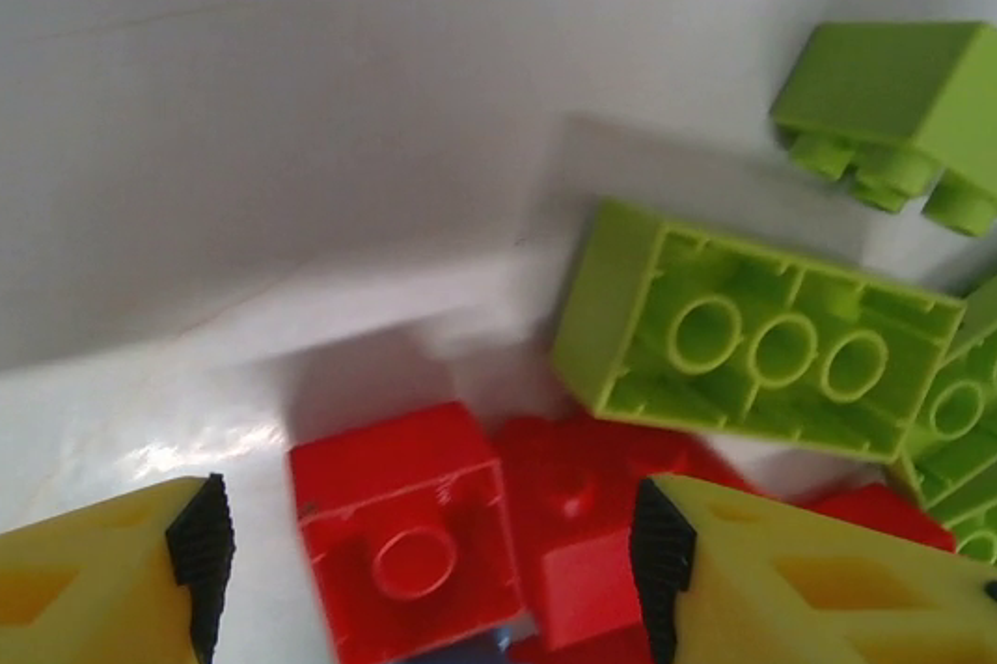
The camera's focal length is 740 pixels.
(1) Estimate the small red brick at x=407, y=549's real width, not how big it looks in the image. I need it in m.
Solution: Best guess: 0.031 meters.
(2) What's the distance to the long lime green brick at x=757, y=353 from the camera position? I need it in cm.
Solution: Approximately 12.5 centimeters.
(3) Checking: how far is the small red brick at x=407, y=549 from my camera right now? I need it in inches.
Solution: Approximately 4.5 inches.
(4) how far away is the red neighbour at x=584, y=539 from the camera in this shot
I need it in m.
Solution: The depth is 0.109 meters.
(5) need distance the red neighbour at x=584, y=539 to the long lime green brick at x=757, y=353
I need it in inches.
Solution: That's roughly 1.8 inches.
